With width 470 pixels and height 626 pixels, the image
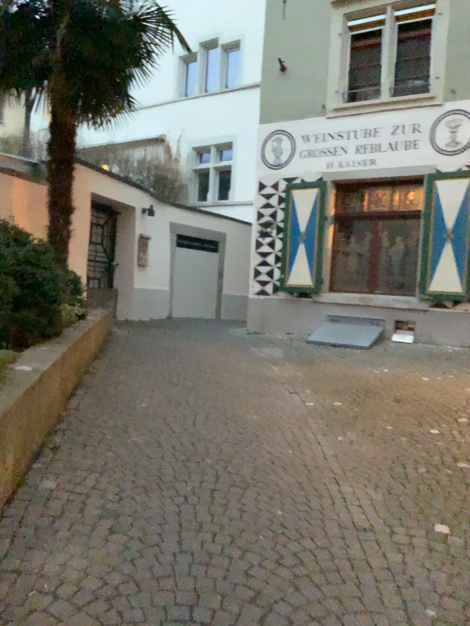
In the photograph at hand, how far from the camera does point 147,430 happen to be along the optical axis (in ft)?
11.8

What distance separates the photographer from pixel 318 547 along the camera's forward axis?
2.34m

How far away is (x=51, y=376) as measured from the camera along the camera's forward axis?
322 cm

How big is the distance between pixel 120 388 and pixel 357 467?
7.18 ft

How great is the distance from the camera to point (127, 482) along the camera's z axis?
277 centimetres

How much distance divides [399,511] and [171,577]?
134cm

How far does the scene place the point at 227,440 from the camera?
11.9 ft

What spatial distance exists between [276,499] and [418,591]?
871 millimetres

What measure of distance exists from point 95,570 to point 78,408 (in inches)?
78.3

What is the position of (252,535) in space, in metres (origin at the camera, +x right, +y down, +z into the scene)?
(0.08, 1.05, 2.38)

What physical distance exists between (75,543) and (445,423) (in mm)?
3140

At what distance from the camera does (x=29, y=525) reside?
2.25m

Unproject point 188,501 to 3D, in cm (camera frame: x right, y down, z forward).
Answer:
(-23, 98, 263)

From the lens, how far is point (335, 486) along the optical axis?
3029mm

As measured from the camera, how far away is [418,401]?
4.85 m

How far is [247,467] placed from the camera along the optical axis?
317 centimetres

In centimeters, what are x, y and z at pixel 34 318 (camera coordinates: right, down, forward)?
(-151, 9, 395)
